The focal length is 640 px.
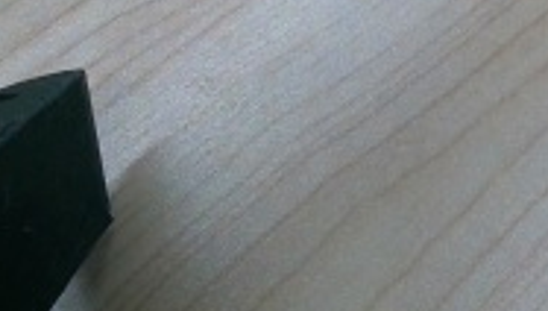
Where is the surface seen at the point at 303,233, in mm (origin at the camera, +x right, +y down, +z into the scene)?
(5, 11, 96)

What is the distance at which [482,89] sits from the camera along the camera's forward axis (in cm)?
9.9

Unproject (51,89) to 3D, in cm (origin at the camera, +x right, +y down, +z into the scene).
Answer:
(-2.5, -0.8, 7.7)

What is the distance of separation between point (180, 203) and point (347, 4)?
0.043m

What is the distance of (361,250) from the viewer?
0.306 ft

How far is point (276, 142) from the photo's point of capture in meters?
0.101

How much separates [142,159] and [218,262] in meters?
0.020

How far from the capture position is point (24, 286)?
69mm

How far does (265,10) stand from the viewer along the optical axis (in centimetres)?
10.8

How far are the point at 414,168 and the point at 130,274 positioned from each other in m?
0.045

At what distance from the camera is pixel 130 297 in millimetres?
96

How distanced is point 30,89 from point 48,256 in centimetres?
1.9

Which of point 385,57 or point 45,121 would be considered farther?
point 385,57

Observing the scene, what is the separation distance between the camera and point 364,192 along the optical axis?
9.6cm

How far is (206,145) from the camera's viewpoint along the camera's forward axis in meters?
0.102

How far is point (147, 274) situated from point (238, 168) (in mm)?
20

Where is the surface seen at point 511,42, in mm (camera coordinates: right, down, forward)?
(39, -19, 101)

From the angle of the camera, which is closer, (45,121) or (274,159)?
(45,121)

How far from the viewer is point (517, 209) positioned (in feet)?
0.302

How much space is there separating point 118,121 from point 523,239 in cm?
6.5
